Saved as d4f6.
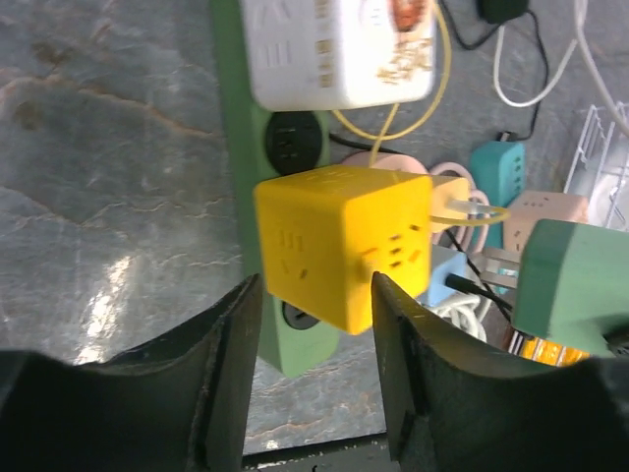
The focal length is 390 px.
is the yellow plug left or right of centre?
Right.
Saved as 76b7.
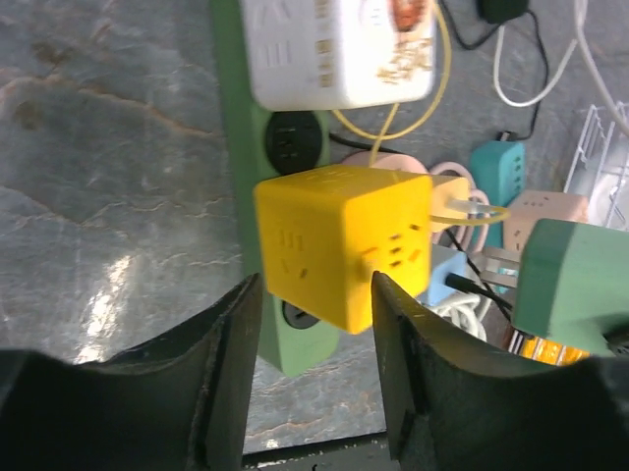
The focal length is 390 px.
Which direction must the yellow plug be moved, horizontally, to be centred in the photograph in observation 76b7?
Left.
